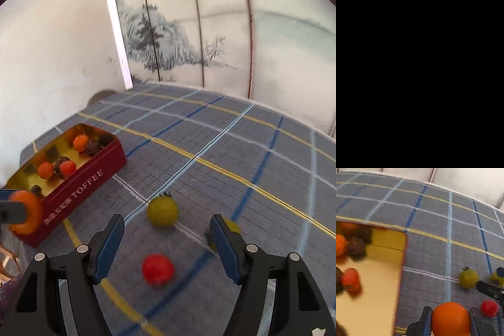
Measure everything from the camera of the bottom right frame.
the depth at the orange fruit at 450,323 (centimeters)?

9.6 centimeters

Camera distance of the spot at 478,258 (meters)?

0.324 meters

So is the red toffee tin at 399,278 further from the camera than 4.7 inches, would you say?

yes

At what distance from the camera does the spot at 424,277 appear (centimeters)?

25.9 centimeters

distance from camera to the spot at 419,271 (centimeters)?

26.7 centimeters

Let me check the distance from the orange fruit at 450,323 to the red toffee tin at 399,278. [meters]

0.158 meters

